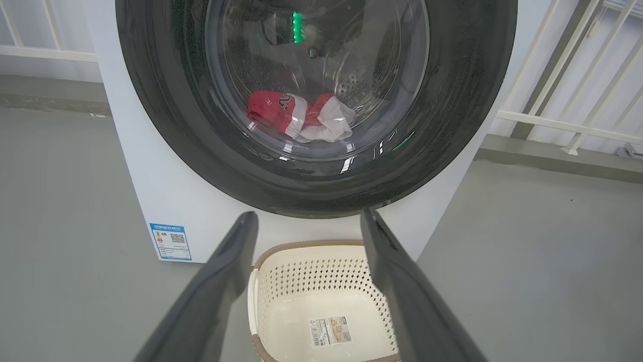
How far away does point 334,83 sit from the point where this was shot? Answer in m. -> roughly 0.428 m
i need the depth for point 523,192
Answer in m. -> roughly 0.998 m
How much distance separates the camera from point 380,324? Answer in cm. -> roughly 51.2 cm
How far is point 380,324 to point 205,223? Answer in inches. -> roughly 15.4 in
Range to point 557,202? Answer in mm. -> roughly 976 mm
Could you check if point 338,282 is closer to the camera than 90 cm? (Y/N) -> Y
